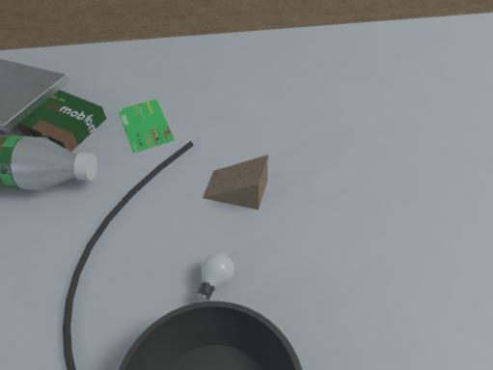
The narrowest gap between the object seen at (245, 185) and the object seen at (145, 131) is 72 mm.
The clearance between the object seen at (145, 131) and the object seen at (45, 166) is 51 mm.
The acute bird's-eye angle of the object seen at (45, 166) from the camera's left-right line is 5°.
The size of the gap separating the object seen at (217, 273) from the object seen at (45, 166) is 165 mm.
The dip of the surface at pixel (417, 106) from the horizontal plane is 0°.
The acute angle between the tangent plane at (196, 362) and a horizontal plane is 0°.
